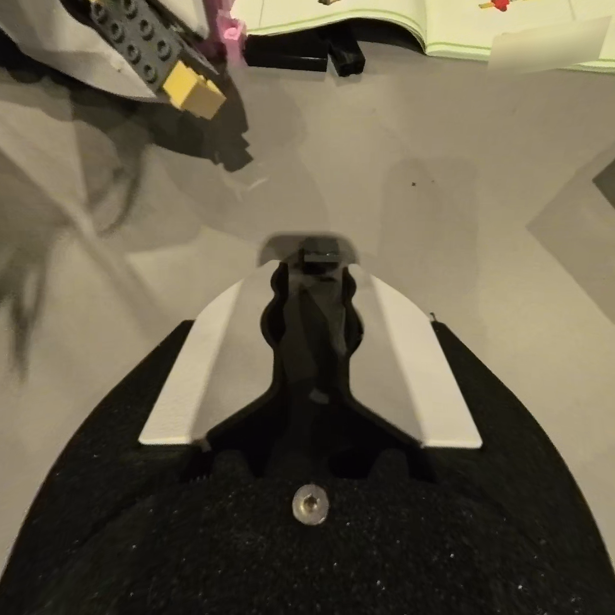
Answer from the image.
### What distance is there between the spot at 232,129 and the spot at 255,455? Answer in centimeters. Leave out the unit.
16.7

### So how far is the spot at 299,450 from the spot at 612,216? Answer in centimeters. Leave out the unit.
20.4

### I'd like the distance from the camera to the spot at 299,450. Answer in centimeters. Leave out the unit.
13.5

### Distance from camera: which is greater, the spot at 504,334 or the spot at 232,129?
spot at 232,129

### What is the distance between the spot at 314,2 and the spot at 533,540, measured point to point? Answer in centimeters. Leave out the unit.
26.1

